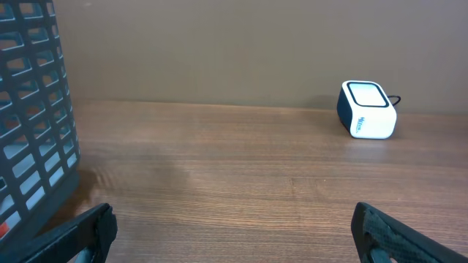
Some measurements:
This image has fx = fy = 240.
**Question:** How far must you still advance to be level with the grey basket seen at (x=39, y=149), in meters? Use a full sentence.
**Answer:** Along the gripper's pointing direction, the grey basket seen at (x=39, y=149) lies ahead of the fingertips by 0.160 m.

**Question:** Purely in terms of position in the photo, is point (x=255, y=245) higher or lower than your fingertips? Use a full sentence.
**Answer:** In the photo, point (x=255, y=245) appears lower than the fingertips.

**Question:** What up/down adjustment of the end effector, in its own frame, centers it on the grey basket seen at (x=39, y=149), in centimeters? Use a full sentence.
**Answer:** In the gripper frame, the vertical correction needed to align with the grey basket seen at (x=39, y=149) is 6.3 cm down.

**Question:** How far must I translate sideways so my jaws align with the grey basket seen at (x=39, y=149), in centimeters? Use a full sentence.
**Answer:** Taken left-right from the claw, the grey basket seen at (x=39, y=149) is located 22.2 cm to the left.

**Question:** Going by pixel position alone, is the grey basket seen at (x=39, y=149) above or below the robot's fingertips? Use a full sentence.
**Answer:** The grey basket seen at (x=39, y=149) appears above the robot's fingertips in the image.

